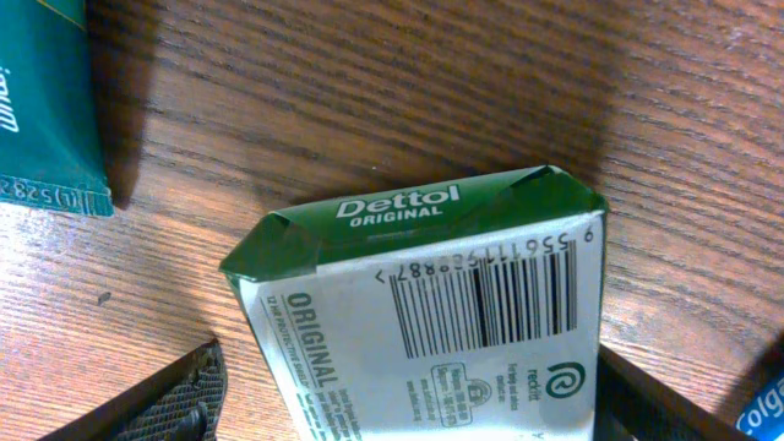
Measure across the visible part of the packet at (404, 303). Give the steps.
Physical size ~ 5.1 cm
Edge pixels: (240, 303), (599, 303)
Size in the image = 599 - 240 = 359 px
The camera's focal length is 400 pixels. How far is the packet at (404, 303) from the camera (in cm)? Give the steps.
Distance from the camera = focal length * physical size / size in the image = 400 * 5.1 / 359 = 5.7 cm
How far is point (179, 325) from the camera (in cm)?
9.2
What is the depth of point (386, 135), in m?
0.073
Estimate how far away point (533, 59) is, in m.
0.068
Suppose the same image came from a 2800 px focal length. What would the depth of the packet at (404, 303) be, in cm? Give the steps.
Distance from the camera = focal length * physical size / size in the image = 2800 * 5.1 / 359 = 39.8 cm
